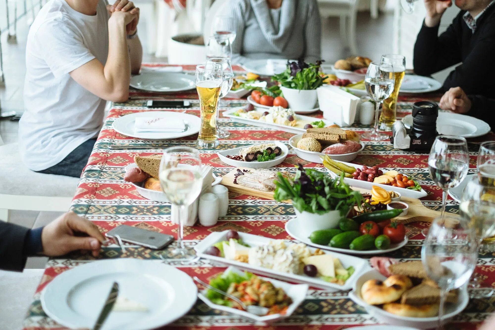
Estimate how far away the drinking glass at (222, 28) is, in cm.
247.9
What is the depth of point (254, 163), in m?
1.536
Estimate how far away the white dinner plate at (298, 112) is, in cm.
205.1
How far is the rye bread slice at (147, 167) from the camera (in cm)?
130.5
